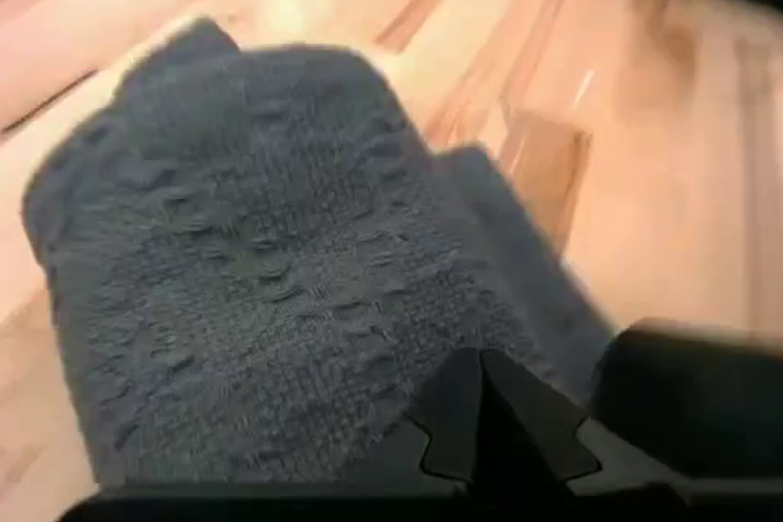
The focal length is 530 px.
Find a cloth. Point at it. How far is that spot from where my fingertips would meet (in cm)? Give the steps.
Where the fingertips would meet: at (485, 375), depth ≈ 10.9 cm
Cloth: at (279, 256), depth ≈ 12.8 cm
Forward = object depth - fingertip depth = 12.8 - 10.9 = 1.9 cm
Right of the fingertips ≈ -4.8 cm
Down from the fingertips ≈ -2.6 cm
Distance = sqrt(forward^2 + right^2 + down^2) = sqrt(1.9^2 + (-4.8)^2 + (-2.6)^2) = 5.8 cm
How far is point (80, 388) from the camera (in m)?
0.110
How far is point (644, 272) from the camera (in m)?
0.183
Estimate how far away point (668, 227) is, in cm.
19.8
